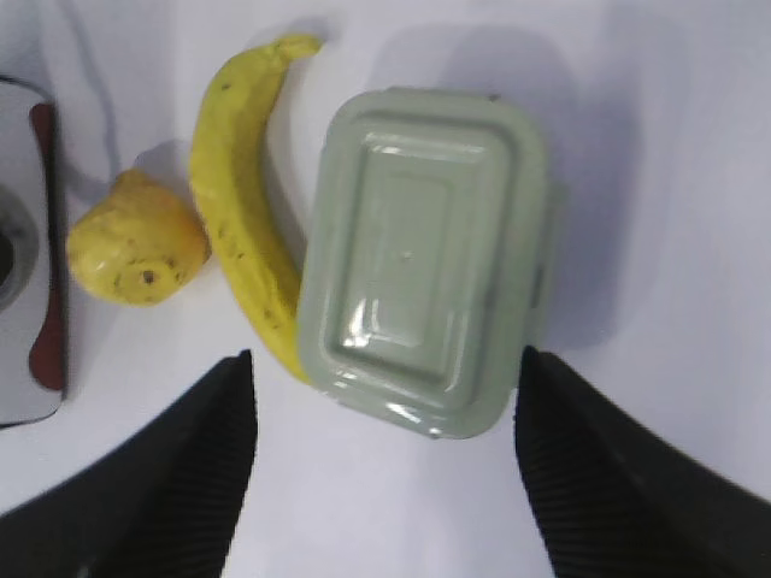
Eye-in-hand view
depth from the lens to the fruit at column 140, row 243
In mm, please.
319 mm

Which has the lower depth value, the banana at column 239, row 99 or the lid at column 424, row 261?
the lid

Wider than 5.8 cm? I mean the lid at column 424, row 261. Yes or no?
yes

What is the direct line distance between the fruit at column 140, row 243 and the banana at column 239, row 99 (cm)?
9 cm

